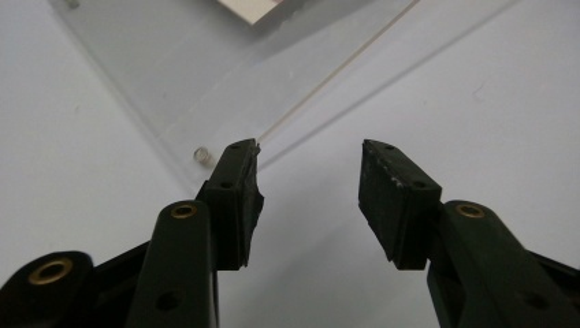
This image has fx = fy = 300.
Question: Find the distance between the surface at (497, 107) and the camera.
Options: 17.7 centimetres | 8.3 centimetres | 37.7 centimetres | 3.9 centimetres
Answer: 17.7 centimetres

Question: Kindly provide the distance between the surface at (497, 107) and the surface at (64, 47).
Options: 11.2 centimetres | 30.9 centimetres | 51.3 centimetres | 18.6 centimetres
Answer: 30.9 centimetres

Question: depth of the surface at (427, 36) relative to the surface at (275, 125), how much more
Options: 1.5 centimetres | 3.3 centimetres | 15.9 centimetres | 7.2 centimetres
Answer: 3.3 centimetres

Question: which is nearer, the surface at (89, 208) or the surface at (64, 47)
Options: the surface at (89, 208) | the surface at (64, 47)
Answer: the surface at (89, 208)

Question: Estimate depth: the surface at (92, 116).
Options: 19.1 centimetres | 30.6 centimetres
Answer: 19.1 centimetres

